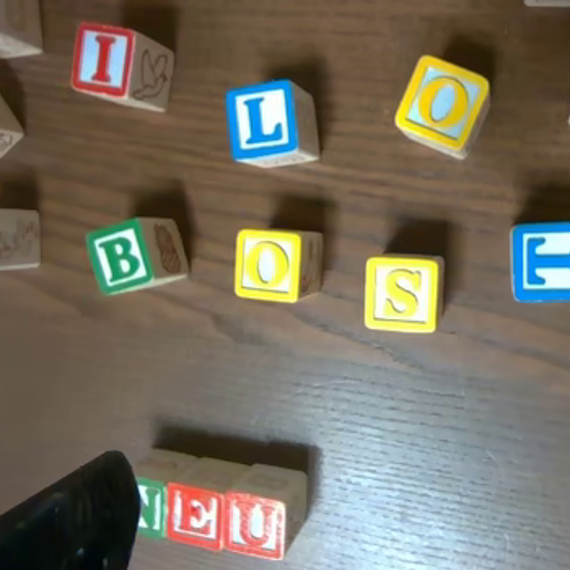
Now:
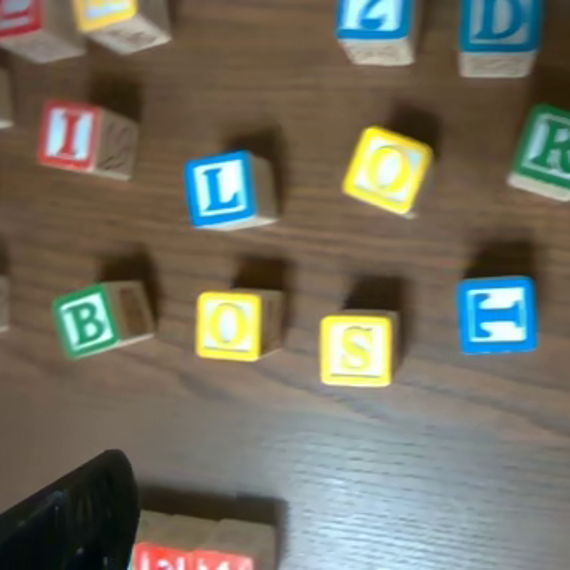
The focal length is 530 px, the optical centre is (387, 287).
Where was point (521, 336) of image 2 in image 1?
out of view
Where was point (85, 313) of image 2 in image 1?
[119, 249]
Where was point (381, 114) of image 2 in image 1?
[435, 45]
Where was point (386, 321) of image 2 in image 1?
[434, 265]
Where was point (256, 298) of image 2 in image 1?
[297, 237]
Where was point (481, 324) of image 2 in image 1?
[535, 271]
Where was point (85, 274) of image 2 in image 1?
[118, 211]
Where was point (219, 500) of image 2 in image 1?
[251, 445]
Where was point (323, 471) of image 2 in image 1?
[358, 419]
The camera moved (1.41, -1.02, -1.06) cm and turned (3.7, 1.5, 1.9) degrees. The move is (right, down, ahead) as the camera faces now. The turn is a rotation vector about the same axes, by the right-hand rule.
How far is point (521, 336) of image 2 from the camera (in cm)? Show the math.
Same point in image 1: out of view, so can't triangulate
Estimated depth ≈ 21.7 cm
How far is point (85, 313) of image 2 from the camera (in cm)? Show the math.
Same point in image 1: (119, 249)
Lens distortion: small
With the camera's turn undone = (119, 249) rotated by (-3.7, -1.5, -1.9) degrees = (101, 292)
Parallax in y = 292 − 313 = -21 px
Pixels from centre = 292 − 287 = 5 px
Depth = (focal length × move down − pixels from centre × move ahead) / parallax = (530 × (-1.02) − 5 × (-1.06)) / (-21) = (-540.6 − (-5.3)) / (-21) = -535.3 / (-21) = 25.5 cm
